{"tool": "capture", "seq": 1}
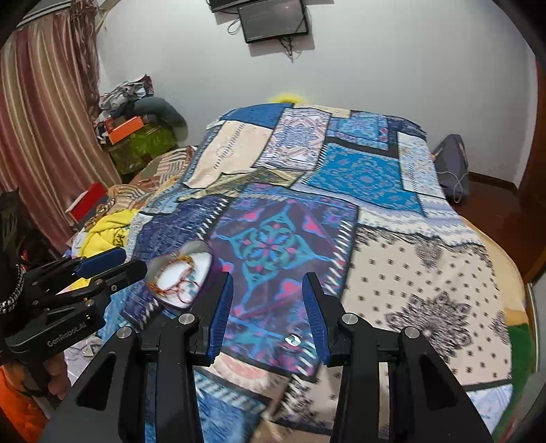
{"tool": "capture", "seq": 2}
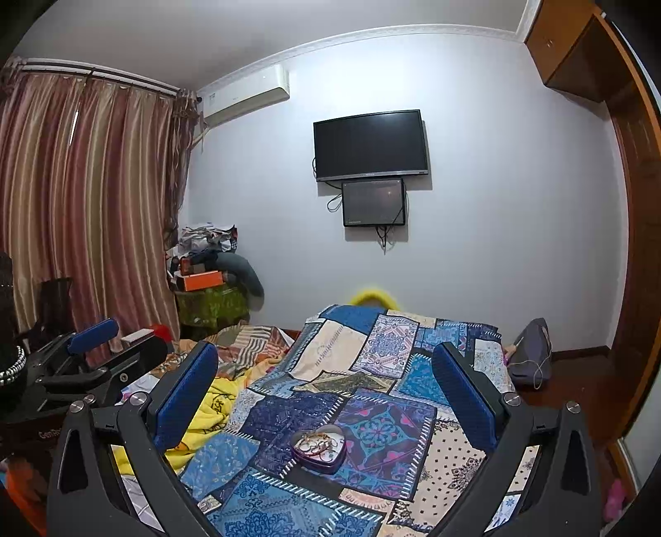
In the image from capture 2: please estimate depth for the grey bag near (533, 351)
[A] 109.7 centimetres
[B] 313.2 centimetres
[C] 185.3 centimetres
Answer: [A] 109.7 centimetres
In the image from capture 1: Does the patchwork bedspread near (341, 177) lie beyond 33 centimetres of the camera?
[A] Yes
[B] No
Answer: [A] Yes
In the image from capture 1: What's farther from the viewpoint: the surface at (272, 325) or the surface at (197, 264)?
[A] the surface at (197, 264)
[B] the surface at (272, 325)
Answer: [A] the surface at (197, 264)
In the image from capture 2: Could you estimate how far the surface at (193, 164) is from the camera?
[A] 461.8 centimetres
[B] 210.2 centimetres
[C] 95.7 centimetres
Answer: [B] 210.2 centimetres
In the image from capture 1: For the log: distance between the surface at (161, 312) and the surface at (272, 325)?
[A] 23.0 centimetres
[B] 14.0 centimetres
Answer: [B] 14.0 centimetres
